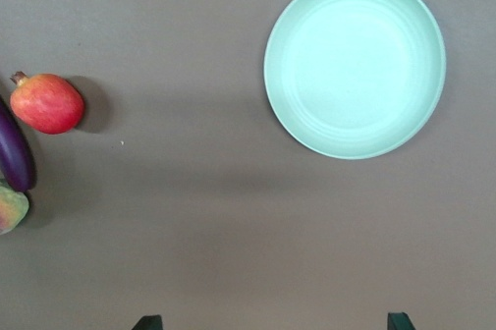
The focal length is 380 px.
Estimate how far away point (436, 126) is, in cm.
51.2
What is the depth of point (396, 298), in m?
0.599
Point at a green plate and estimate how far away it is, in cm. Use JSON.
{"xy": [356, 64], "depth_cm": 49.2}
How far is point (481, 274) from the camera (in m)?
0.575
